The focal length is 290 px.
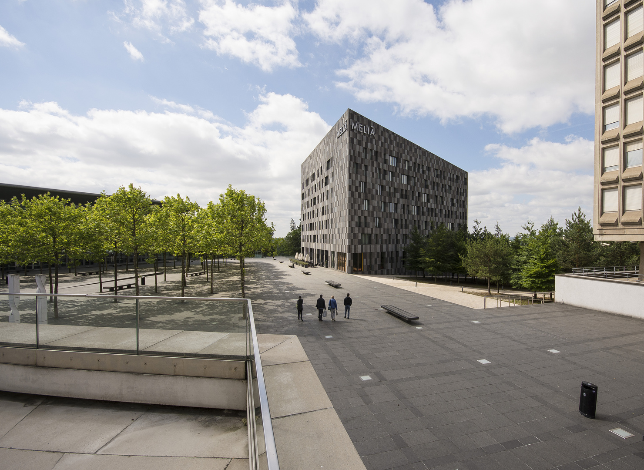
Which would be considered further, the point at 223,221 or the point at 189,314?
the point at 223,221

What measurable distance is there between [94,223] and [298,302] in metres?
15.7

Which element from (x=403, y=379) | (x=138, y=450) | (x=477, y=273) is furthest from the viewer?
(x=477, y=273)

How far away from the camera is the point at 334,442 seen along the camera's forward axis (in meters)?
5.57

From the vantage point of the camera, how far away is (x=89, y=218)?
67.3 ft

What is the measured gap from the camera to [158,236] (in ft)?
72.8

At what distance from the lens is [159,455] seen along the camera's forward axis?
6297mm

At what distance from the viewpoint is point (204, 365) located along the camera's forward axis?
814 cm

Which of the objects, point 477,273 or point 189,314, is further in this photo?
point 477,273

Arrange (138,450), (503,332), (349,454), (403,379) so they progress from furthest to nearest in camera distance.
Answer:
(503,332)
(403,379)
(138,450)
(349,454)

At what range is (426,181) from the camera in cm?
6003

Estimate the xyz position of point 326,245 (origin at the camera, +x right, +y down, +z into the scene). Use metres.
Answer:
(0.80, 1.99, 55.78)

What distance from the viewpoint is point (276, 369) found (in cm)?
874

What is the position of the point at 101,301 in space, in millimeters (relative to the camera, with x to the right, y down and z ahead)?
(-6688, 2010, 8680)

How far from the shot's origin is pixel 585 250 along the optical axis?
94.9 feet

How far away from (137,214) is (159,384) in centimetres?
1586

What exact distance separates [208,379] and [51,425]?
4.04 metres

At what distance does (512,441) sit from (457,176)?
72671mm

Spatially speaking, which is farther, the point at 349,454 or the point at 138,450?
the point at 138,450

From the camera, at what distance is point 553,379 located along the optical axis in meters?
8.32

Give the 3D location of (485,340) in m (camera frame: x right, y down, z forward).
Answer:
(6.71, 4.34, 11.73)

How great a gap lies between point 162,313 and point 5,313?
16.8ft

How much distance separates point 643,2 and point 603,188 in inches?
471
